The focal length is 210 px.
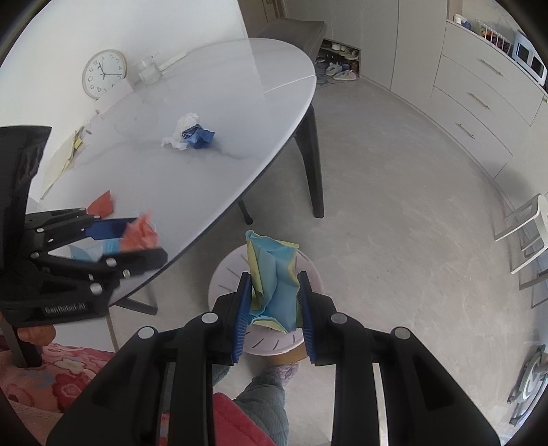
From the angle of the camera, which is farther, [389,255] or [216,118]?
[389,255]

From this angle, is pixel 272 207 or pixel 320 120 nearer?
pixel 272 207

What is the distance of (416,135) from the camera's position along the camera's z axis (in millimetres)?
1196

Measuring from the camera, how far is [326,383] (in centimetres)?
71.9

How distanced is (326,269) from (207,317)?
0.915 metres

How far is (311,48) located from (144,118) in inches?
20.92

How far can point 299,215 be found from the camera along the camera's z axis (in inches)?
42.12

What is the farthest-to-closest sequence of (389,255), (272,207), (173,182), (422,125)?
(422,125), (272,207), (389,255), (173,182)

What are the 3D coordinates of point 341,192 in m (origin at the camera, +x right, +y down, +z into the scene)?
(0.371, -0.178, 1.090)

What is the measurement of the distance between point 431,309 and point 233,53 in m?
1.387

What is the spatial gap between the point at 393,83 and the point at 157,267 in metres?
2.085

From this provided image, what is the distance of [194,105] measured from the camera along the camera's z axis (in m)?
0.407

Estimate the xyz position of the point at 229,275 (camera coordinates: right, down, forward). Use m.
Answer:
(-0.105, 0.119, 0.500)

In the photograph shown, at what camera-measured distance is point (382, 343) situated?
64 mm

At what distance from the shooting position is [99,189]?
358 mm

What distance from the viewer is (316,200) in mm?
905

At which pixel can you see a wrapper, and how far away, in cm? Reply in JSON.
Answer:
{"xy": [274, 271], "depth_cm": 11.2}

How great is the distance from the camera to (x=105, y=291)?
0.288 feet
